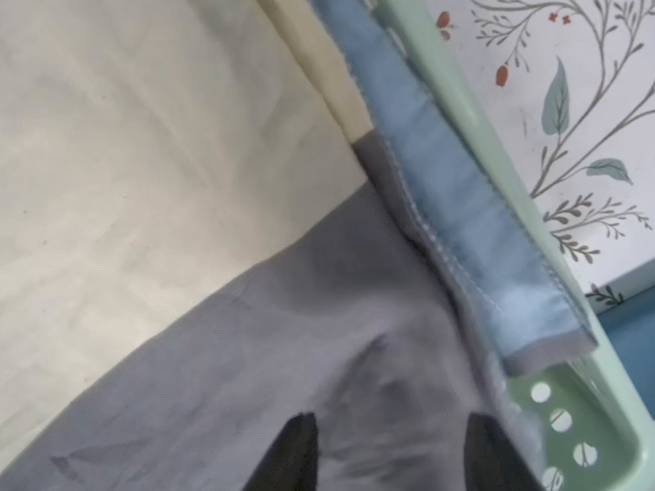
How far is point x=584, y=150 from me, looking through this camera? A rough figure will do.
190 mm.
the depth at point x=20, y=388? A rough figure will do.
141 mm.
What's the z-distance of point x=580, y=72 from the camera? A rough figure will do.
179 mm.
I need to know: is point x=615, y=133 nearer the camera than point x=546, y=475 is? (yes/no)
No.
